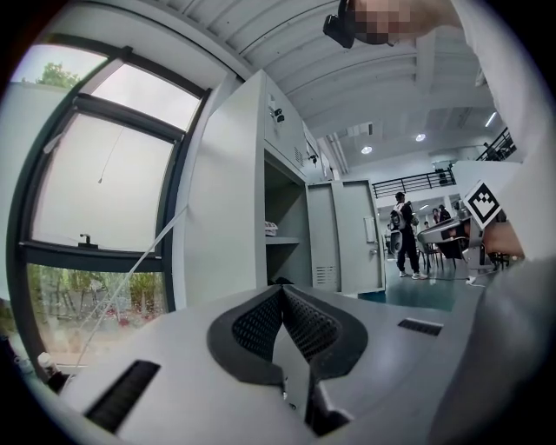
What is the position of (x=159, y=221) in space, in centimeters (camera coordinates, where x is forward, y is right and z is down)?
(57.9, -66.4, -0.1)

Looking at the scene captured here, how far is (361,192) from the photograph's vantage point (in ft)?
1.458

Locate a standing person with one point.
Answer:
[406, 235]

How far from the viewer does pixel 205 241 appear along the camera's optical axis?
338mm

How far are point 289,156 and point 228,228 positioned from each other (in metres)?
0.305

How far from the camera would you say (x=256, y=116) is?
0.288m

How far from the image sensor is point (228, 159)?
0.327 metres

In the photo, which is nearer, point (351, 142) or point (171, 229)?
point (171, 229)

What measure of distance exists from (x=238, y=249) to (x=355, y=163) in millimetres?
6638

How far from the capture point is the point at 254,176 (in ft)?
0.832

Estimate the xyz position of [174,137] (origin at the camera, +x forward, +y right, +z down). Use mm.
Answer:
(639, -693, -553)

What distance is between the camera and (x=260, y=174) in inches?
10.54

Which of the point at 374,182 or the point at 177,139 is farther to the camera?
the point at 374,182

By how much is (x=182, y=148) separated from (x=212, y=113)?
0.315m

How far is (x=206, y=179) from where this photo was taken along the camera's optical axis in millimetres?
396

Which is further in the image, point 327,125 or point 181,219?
point 327,125

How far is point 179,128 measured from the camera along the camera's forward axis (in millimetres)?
658

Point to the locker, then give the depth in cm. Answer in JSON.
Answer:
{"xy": [221, 226], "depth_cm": 29.4}

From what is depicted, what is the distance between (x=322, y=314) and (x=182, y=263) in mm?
588
